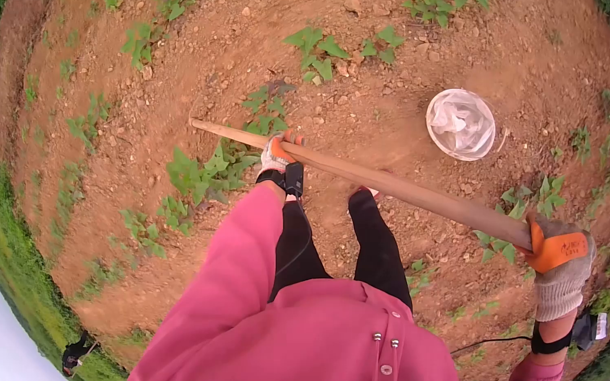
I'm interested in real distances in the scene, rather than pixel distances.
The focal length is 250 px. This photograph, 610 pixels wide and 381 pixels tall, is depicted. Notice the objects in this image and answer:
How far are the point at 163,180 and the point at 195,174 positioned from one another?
0.471m

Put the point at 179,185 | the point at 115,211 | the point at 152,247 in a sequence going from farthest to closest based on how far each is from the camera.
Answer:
the point at 115,211 → the point at 152,247 → the point at 179,185

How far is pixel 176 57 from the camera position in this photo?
0.959 metres

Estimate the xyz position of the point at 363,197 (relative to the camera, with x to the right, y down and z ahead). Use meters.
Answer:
(0.232, 0.027, 0.976)

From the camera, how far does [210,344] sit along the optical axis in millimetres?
168

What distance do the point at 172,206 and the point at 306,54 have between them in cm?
88.9

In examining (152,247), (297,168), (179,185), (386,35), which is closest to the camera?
(297,168)

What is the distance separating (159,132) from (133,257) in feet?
3.016

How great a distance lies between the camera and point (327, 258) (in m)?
1.184

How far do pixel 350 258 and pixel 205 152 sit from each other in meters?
0.834

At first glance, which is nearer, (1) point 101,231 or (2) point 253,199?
(2) point 253,199

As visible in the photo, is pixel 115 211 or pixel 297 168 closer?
pixel 297 168

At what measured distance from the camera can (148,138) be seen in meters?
1.174

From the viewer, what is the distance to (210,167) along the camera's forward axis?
925 mm

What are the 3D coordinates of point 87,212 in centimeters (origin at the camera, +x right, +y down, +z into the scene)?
(-174.9, 19.7, 144.9)

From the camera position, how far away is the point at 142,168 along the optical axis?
1.293 meters

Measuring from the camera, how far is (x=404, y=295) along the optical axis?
0.551 m

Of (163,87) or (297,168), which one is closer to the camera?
(297,168)

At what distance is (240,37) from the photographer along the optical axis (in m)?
0.963

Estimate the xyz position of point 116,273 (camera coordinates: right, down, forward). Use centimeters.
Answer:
(-151.6, 68.8, 151.9)

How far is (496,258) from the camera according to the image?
3.678 feet

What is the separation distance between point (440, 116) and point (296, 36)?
23.00 inches

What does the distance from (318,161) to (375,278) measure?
0.359 metres
